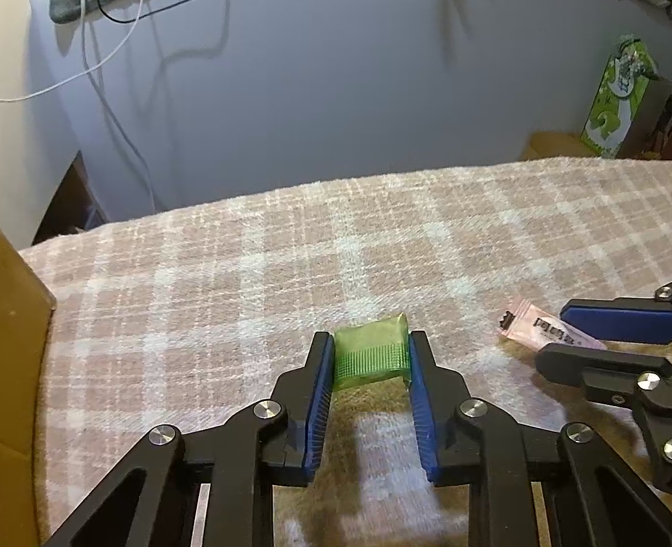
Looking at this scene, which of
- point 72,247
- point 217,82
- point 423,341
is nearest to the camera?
point 423,341

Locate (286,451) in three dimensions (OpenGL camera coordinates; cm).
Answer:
(-1.2, -4.1, -7.3)

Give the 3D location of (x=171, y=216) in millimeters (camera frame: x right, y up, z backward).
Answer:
(-103, 34, -201)

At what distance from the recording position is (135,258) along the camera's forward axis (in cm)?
18.2

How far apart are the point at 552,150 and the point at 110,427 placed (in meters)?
0.858

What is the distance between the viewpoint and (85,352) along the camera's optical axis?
0.478 feet

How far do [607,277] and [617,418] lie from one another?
0.085 metres

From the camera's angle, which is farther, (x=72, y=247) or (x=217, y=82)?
(x=217, y=82)

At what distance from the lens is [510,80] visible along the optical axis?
1.855 feet

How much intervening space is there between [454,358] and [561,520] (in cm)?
9.4

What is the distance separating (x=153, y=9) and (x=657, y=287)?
67.4 centimetres

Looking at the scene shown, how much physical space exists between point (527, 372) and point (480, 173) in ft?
0.452

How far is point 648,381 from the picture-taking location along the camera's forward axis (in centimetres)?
7.3

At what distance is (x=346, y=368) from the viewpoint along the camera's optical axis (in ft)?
0.377

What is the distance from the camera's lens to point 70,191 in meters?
0.534

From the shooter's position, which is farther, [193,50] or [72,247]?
[193,50]

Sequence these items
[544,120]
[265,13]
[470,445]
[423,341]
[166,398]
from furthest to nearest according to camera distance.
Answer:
[544,120], [265,13], [166,398], [423,341], [470,445]

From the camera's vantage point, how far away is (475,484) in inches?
2.47

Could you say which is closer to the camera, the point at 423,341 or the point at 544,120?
the point at 423,341

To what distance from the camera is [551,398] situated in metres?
0.125

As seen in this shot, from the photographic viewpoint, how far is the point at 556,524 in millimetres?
50

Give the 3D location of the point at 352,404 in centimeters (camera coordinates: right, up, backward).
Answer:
(0.6, -5.2, -13.3)

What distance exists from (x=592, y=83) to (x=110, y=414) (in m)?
0.962
